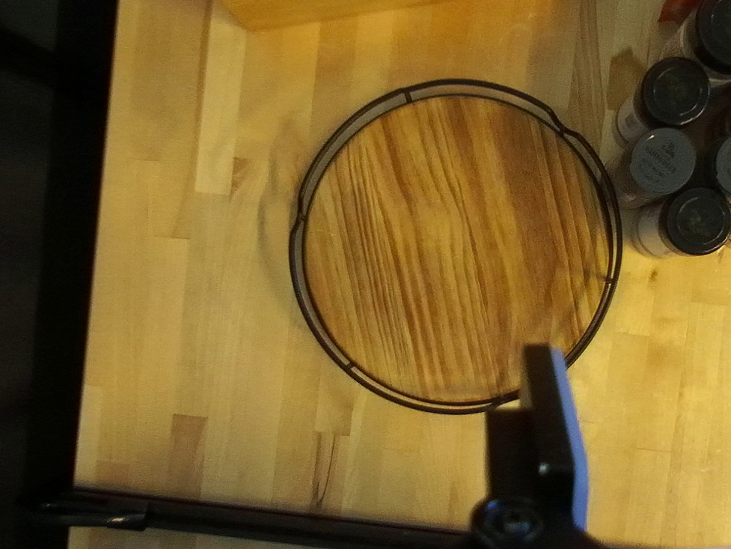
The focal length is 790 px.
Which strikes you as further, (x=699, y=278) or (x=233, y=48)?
(x=233, y=48)

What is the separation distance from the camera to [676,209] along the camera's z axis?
1.581 ft

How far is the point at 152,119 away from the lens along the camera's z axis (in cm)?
64.1

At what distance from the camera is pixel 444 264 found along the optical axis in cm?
58.5

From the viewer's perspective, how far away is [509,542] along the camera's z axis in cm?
9.8

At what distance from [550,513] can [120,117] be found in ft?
1.973

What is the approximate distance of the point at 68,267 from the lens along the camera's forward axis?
837 millimetres

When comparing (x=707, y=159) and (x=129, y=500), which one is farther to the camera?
(x=129, y=500)

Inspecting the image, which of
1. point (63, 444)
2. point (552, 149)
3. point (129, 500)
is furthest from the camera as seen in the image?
point (63, 444)

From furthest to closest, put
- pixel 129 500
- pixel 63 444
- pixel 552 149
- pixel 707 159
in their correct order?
pixel 63 444, pixel 129 500, pixel 552 149, pixel 707 159

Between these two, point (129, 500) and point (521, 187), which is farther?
point (129, 500)

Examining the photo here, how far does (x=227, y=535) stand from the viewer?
61.2 centimetres

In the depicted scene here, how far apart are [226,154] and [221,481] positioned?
0.257m

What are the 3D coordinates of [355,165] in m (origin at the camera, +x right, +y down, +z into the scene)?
(-0.006, -0.081, 0.594)

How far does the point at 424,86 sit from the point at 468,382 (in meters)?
0.220

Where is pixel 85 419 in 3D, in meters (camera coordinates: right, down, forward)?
(-0.220, 0.117, 0.649)

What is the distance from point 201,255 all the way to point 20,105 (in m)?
0.292

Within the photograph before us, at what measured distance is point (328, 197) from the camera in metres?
0.597

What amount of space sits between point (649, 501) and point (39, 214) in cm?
64.1

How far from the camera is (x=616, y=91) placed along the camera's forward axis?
594mm

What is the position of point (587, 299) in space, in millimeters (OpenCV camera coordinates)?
(166, 18, 571)

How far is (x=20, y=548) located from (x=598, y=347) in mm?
613

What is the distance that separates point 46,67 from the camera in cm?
82.5
